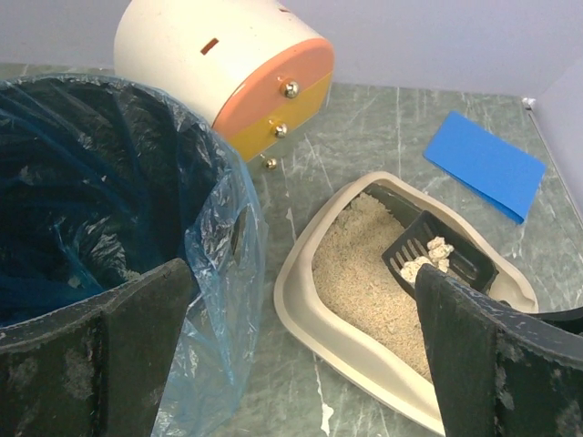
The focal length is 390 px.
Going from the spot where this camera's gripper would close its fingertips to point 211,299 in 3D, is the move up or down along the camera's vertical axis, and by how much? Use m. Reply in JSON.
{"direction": "down", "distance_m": 0.038}

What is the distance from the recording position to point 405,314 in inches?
22.86

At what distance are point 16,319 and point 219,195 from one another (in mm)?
214

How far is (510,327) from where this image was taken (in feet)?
0.269

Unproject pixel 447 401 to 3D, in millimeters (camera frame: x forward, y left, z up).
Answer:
(110, -45, -53)

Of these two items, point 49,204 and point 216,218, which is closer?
point 216,218

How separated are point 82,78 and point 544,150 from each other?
0.880 metres

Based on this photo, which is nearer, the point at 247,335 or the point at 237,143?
the point at 247,335

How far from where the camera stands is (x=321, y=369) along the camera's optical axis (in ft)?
1.746

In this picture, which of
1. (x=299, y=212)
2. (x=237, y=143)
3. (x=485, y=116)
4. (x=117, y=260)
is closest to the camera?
(x=237, y=143)

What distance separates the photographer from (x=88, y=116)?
1.156 feet

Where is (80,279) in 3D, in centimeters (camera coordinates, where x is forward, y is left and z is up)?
(46.9, 24.3, -7.0)

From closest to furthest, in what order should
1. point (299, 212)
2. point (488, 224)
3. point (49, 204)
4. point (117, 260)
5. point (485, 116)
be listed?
point (49, 204), point (117, 260), point (299, 212), point (488, 224), point (485, 116)

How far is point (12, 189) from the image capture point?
36.3 cm

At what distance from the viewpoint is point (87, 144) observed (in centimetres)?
37.1

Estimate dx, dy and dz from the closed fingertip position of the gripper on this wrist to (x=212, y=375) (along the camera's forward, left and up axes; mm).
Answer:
(117, 56, -87)

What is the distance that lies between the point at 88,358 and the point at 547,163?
95.2cm

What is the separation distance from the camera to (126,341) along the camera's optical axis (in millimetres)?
102

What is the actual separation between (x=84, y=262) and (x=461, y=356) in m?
0.502

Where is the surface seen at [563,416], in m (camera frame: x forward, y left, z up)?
(0.058, -0.043, -0.031)

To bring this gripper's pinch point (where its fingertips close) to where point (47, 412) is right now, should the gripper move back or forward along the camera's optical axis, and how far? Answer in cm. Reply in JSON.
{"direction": "back", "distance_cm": 7.5}

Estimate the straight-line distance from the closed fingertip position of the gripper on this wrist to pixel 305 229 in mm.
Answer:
422

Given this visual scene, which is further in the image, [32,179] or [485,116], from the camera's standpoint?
[485,116]

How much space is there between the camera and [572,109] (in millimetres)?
820

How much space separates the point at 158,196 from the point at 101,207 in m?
0.123

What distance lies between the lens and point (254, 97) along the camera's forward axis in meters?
0.427

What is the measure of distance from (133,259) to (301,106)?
300 mm
